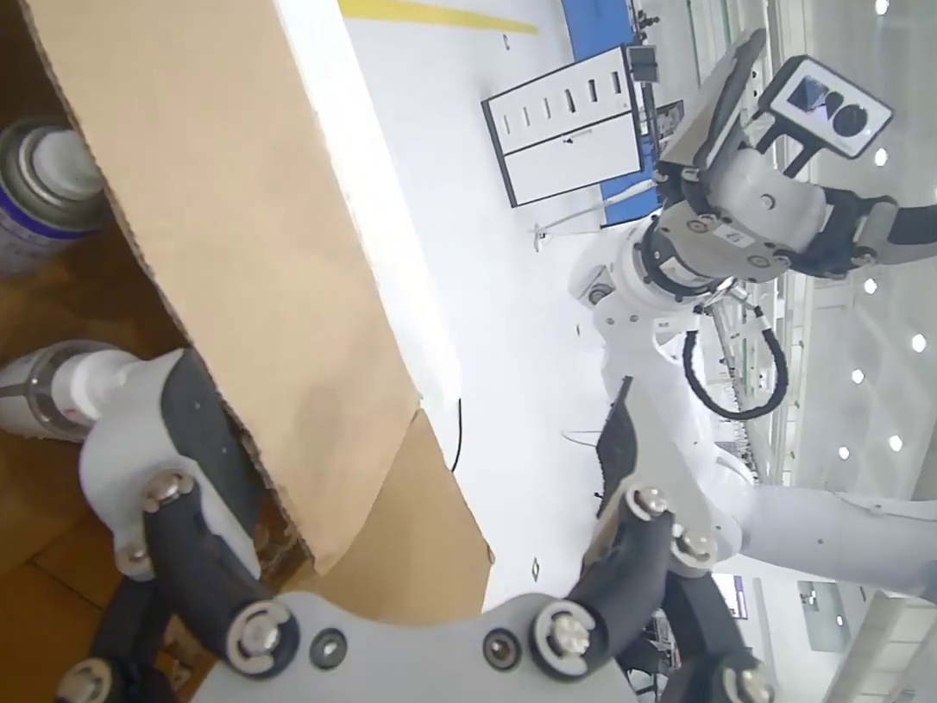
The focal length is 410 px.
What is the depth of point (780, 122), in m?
0.23
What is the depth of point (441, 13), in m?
2.08
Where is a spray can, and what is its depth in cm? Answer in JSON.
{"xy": [56, 388], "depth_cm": 13.7}
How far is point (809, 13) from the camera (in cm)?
389.6
